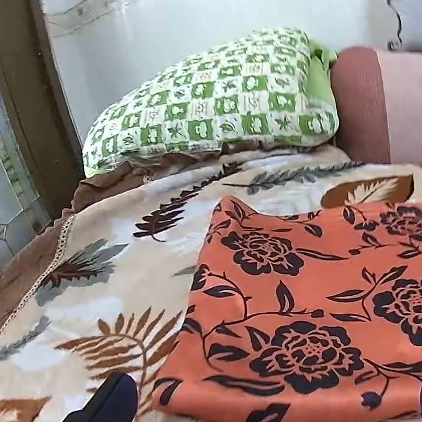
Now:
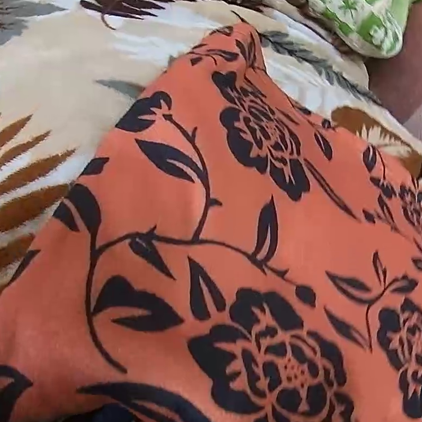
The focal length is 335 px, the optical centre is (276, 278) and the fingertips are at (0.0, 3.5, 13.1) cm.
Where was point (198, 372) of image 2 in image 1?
[252, 372]
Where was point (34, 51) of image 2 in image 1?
[127, 277]
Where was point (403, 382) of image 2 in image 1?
[406, 326]
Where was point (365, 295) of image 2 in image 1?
[359, 295]
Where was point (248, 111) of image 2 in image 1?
[249, 246]
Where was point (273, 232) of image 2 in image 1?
[288, 296]
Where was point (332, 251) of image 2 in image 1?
[329, 285]
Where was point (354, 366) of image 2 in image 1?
[356, 332]
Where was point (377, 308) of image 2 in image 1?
[371, 296]
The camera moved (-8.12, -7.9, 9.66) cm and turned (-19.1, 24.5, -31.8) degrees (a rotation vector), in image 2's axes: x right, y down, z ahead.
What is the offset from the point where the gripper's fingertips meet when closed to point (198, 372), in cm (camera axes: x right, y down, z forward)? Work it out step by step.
Same point in image 1: (252, 372)
Lens distortion: small
Without the rotation = (252, 372) rotated by (19.1, -24.5, 31.8) degrees = (81, 194)
Disparity in y = 194 - 372 = -178 px
Pixels from centre = 194 - 278 = -84 px
Depth = (focal length * move down - pixels from centre * move ahead) / disparity = (335 * (-7.9) - (-84) * 9.66) / (-178) = (-2646.5 - (-811.44)) / (-178) = -1835.06 / (-178) = 10.3 cm
Right of the camera = (x - centre x) * depth / focal length = (198 - 276) * 10.3 / 335 = -2.4 cm
Down from the camera = (y - centre y) * depth / focal length = (372 - 278) * 10.3 / 335 = 2.9 cm
From the fingertips = (right, down, depth) - fingertips = (-2.4, 2.9, 10.3) - (0.0, 3.5, 13.1) = (-2.4, -0.6, -2.8) cm
Between the fingers? maybe
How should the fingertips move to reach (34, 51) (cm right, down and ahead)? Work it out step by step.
Same point in image 1: (127, 277)
Lens distortion: too large to triangulate
Depth by eye ≈ 13.9 cm
Right of the camera ≈ -16.1 cm
Down from the camera ≈ -15.1 cm
From the fingertips = (right, down, depth) - fingertips = (-16.1, -15.1, 13.9) - (0.0, 3.5, 13.1) = (-16.1, -18.6, 0.8) cm
Between the fingers? no
